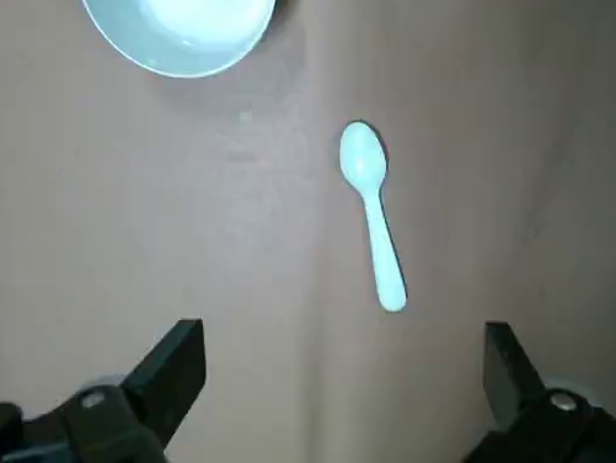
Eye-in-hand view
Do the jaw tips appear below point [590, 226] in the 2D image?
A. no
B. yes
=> B
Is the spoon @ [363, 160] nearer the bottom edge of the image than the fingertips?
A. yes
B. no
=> B
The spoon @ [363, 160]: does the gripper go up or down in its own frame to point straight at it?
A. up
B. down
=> A
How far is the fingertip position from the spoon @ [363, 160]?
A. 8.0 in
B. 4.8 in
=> A
